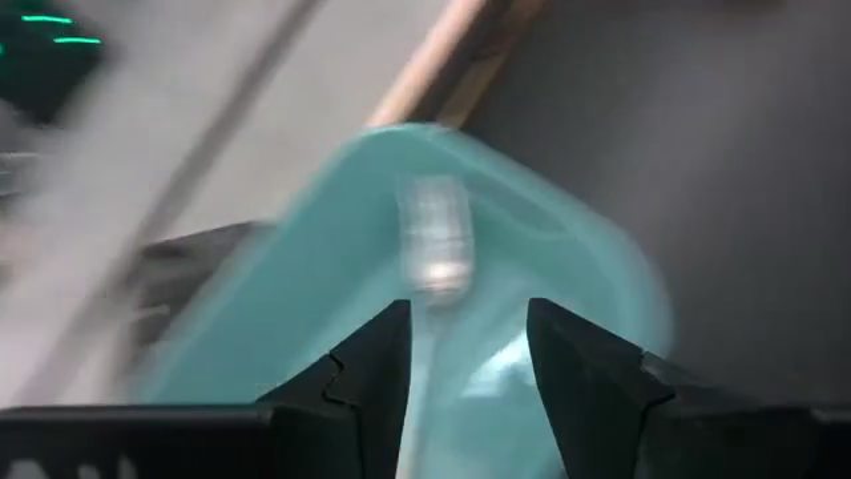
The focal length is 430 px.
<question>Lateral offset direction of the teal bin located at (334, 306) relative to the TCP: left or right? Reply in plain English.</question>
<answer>For alignment with the teal bin located at (334, 306), the direction of travel is left.</answer>
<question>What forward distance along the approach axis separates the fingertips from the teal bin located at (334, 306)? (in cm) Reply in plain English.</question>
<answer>In the gripper's forward direction, the gap from the tips to the teal bin located at (334, 306) measures 11.0 cm.</answer>
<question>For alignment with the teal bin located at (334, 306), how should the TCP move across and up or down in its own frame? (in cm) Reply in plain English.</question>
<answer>The alignment correction needed for the teal bin located at (334, 306) in the gripper's own frame is 6.2 cm left and 5.6 cm down.</answer>
